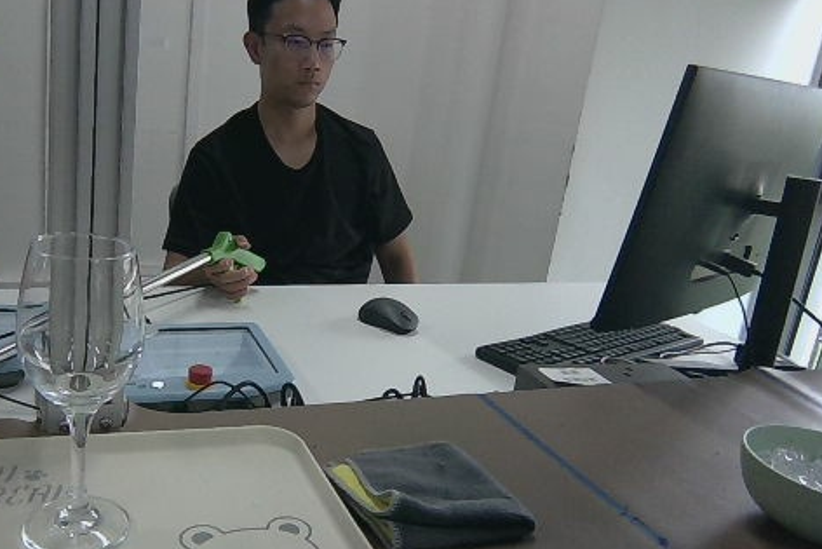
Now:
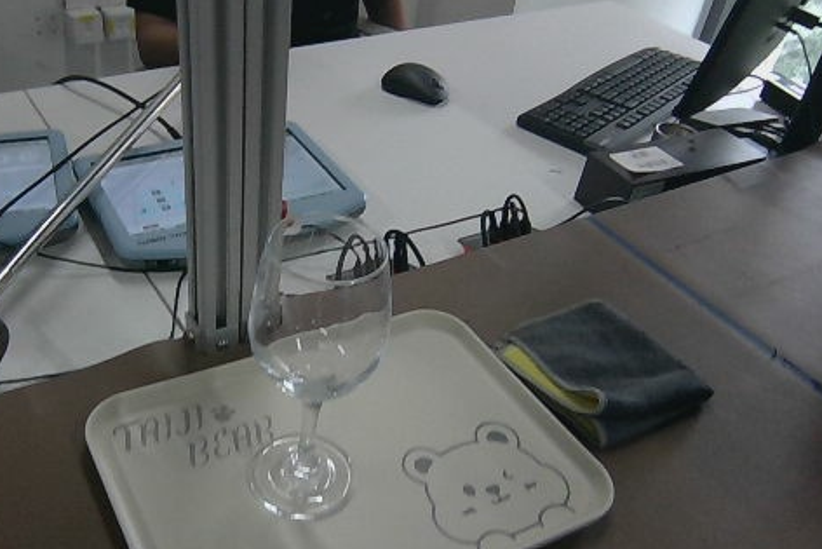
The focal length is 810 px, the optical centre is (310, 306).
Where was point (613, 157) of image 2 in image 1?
[542, 370]
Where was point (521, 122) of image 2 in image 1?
[479, 353]
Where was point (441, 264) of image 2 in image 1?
[312, 406]
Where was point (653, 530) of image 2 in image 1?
out of view
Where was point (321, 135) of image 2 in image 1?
[283, 341]
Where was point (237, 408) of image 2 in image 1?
[50, 473]
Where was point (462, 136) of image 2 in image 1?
[418, 356]
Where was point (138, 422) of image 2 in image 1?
out of view
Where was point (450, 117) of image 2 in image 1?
[412, 344]
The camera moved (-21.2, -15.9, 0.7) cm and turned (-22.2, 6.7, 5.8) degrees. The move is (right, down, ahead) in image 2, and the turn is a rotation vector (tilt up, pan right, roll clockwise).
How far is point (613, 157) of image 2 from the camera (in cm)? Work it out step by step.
In image 1: (542, 370)
Lens distortion: small
With the camera's turn undone = (542, 370) rotated by (22.2, -6.7, -5.8) degrees = (440, 30)
Disparity in x = 440 - 613 = -173 px
Pixels from centre = 440 - 310 = 130 px
Depth = (focal length · move right - pixels from centre · move ahead) / disparity = (810 · (-21.2) - 130 · 0.7) / (-173) = (-17172 - 91) / (-173) = -17263 / (-173) = 99.8 cm
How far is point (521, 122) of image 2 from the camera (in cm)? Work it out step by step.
In image 1: (479, 353)
Lens distortion: small
With the camera's turn undone = (479, 353) rotated by (22.2, -6.7, -5.8) degrees = (375, 18)
Disparity in x = 375 - 521 = -146 px
Pixels from centre = 375 - 310 = 65 px
Depth = (focal length · move right - pixels from centre · move ahead) / disparity = (810 · (-21.2) - 65 · 0.7) / (-146) = (-17172 - 45.5) / (-146) = -17217.5 / (-146) = 117.9 cm
